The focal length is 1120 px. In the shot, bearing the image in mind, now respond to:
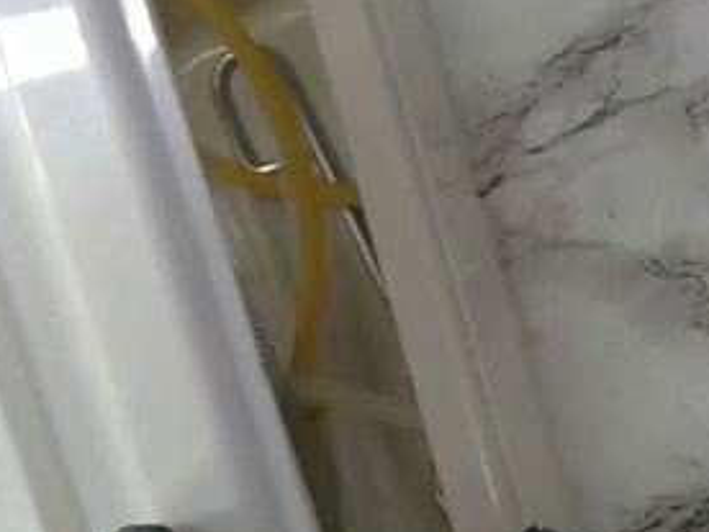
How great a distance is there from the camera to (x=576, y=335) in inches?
13.64

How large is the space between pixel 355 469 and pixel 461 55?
0.140 m

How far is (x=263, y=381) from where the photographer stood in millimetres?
149

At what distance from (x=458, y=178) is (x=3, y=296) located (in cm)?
22.5

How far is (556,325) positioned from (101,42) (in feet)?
0.755

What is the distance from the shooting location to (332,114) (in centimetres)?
38.7

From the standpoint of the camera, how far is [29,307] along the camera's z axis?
14.9 centimetres

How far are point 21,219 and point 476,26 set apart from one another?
0.817 feet

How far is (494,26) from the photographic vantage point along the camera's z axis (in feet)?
1.215

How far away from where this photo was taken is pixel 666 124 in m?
0.343

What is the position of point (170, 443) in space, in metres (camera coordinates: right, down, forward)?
(-0.024, 0.023, 0.145)

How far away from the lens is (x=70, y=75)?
14.6 cm

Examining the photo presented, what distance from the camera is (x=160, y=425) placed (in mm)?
146

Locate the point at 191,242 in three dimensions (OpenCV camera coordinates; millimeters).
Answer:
(-21, -3, 146)

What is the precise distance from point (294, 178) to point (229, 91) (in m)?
0.042

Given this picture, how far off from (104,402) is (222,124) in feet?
0.860

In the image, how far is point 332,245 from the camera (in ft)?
1.244

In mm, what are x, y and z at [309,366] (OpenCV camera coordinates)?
(-15, 35, 378)
